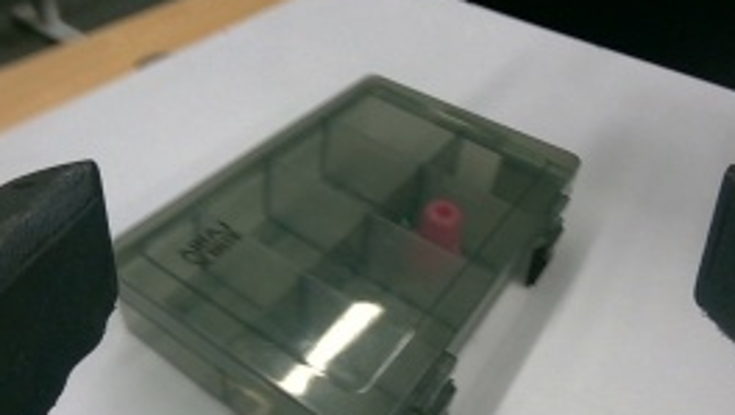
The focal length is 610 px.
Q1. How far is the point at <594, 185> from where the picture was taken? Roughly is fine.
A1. 15 inches.

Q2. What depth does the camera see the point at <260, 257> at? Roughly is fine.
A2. 10 inches.

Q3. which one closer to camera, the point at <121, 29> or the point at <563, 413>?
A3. The point at <563, 413>.

